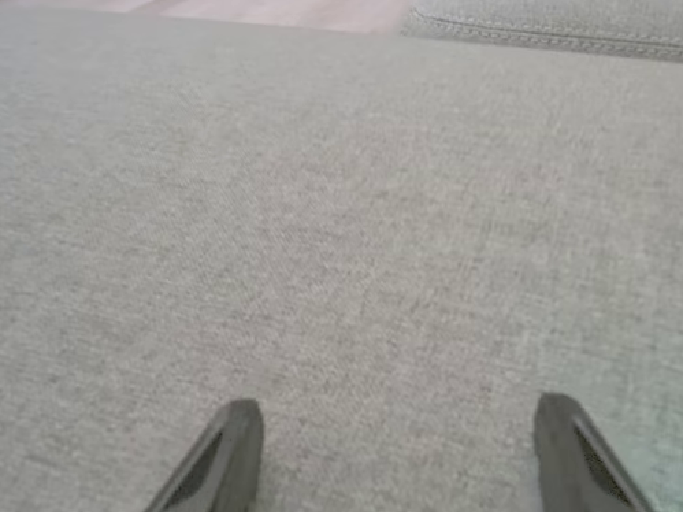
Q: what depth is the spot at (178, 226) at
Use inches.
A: 6.3 in
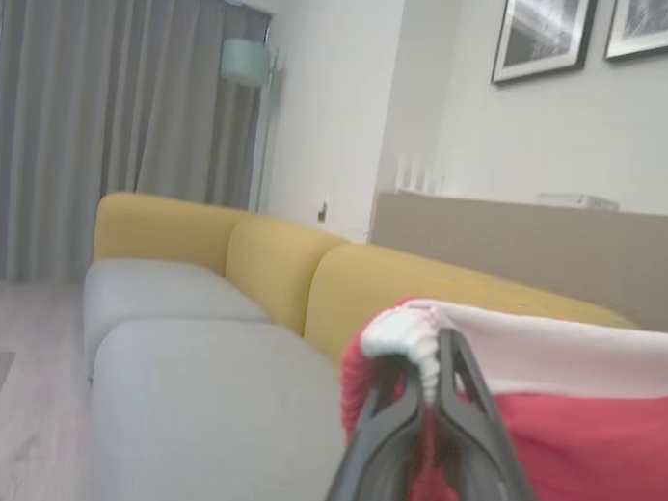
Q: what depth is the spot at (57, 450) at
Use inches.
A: 54.2 in
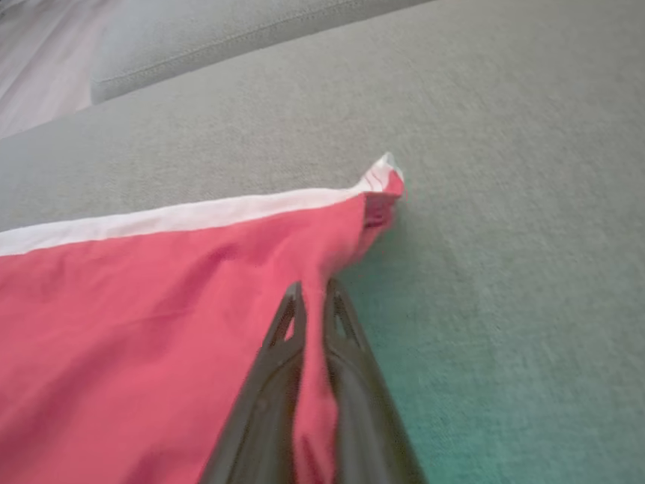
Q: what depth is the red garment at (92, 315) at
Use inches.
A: 6.4 in
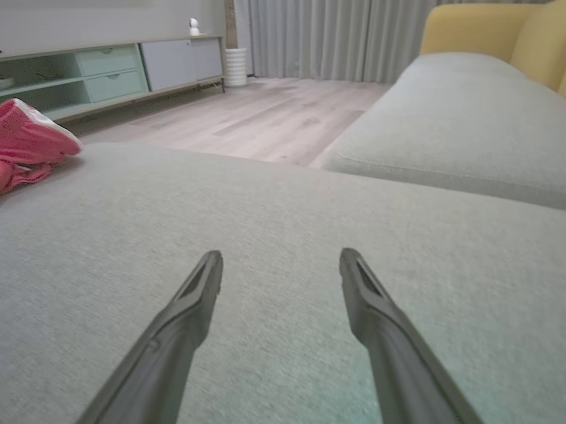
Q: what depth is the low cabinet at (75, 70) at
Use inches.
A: 70.1 in
